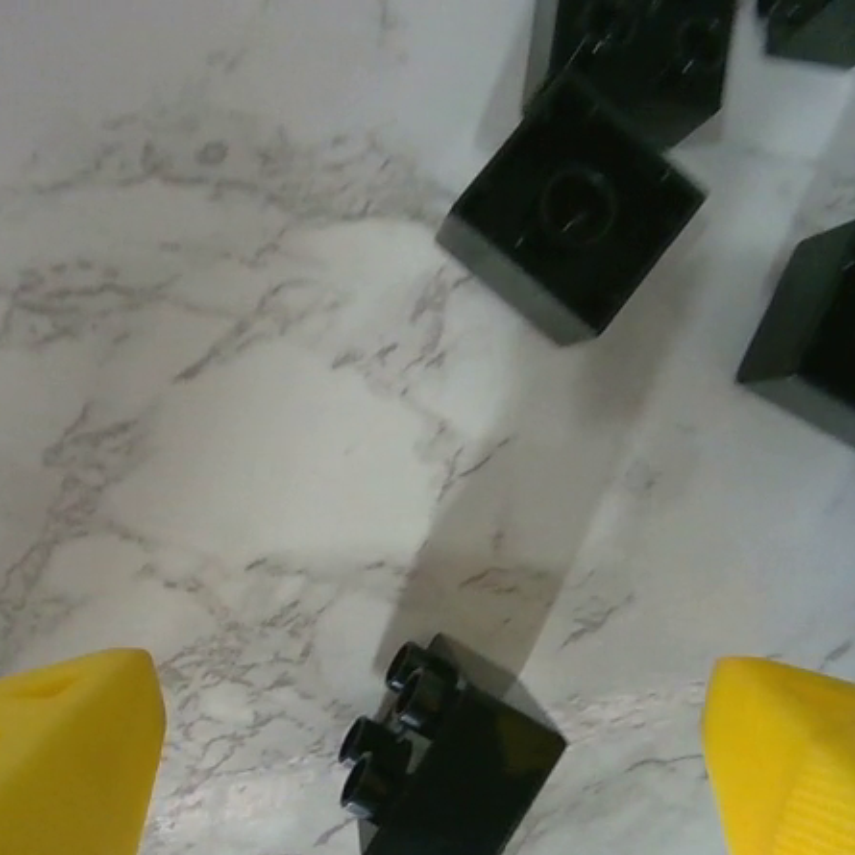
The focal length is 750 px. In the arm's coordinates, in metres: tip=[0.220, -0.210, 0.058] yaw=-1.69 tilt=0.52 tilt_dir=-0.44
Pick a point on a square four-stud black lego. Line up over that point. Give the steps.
Square four-stud black lego: at (452, 763)
Going straight down, the gripper lands at: (389, 606)
Gap right in the picture ≈ 0.006 m
Gap up in the picture ≈ -0.017 m
Picture right, in the arm's axes = (cos(yaw), sin(yaw)) = (cos(-1.69), sin(-1.69)) = (-0.119, -0.993)
Picture up, in the arm's axes = (-sin(yaw), cos(yaw)) = (0.993, -0.119)
Move = gap right × picture right + gap up × picture up = 0.006 × (-0.119, -0.993) + (-0.017) × (0.993, -0.119) = (-0.018, -0.004) m
Target = tip + move = (0.220, -0.210) + (-0.018, -0.004) = (0.202, -0.214) m
Length of the move = √((-0.018)² + (-0.004)²) = 0.018 m
Lined up already (within 0.02 m)? 0.018 < 0.02, so yes
